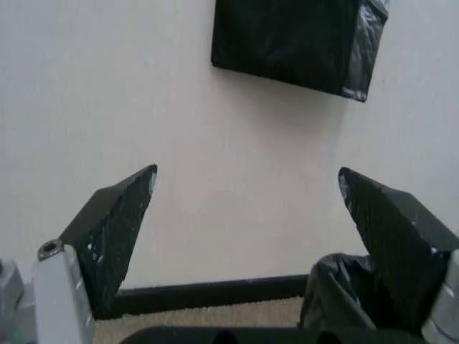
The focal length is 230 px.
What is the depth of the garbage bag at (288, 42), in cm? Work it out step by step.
Physical span ≈ 28.7 cm
Edges: (213, 36), (376, 51)
Apparent span = √((376 - 213)² + (51 - 36)²) = 164 px
Distance from the camera = focal length · physical span / apparent span = 230 · 28.7 / 164 = 40.2 cm
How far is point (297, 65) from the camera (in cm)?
37.7
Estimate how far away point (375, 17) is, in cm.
38.2
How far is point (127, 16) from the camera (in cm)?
32.9
